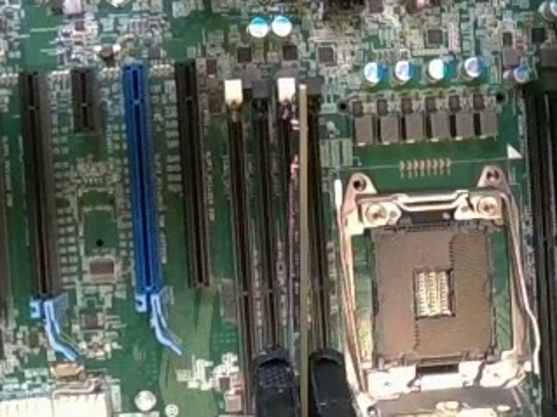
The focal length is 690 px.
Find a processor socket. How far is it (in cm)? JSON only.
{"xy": [437, 283], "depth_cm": 28.4}
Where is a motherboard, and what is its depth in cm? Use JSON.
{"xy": [107, 264], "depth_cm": 27.8}
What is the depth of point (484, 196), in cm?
28.3
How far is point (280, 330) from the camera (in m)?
0.280
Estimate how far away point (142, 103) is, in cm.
27.0
